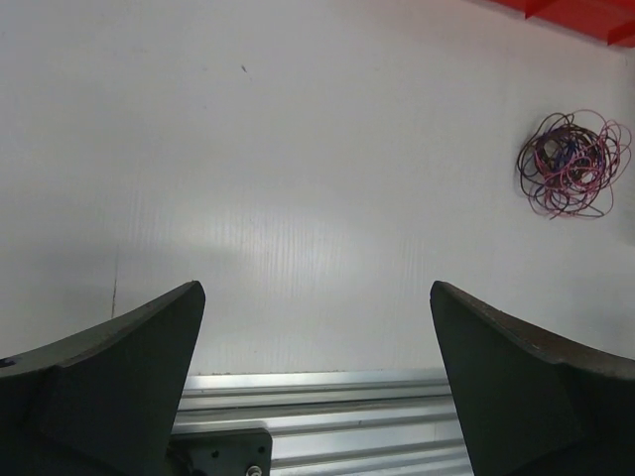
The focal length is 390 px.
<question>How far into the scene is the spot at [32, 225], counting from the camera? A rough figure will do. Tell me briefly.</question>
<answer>Along the camera's viewing axis, the spot at [32, 225] is 30cm out.</answer>
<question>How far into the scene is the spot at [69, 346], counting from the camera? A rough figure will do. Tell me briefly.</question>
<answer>Along the camera's viewing axis, the spot at [69, 346] is 9cm out.</answer>
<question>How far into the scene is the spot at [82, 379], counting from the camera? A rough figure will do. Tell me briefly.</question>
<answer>Along the camera's viewing axis, the spot at [82, 379] is 8cm out.</answer>
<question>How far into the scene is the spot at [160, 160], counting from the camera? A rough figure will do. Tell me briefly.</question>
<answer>Along the camera's viewing axis, the spot at [160, 160] is 33cm out.</answer>
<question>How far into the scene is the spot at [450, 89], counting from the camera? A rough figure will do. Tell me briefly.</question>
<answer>Along the camera's viewing axis, the spot at [450, 89] is 42cm out.</answer>
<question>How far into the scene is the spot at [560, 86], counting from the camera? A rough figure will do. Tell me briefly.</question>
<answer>Along the camera's viewing axis, the spot at [560, 86] is 47cm out.</answer>
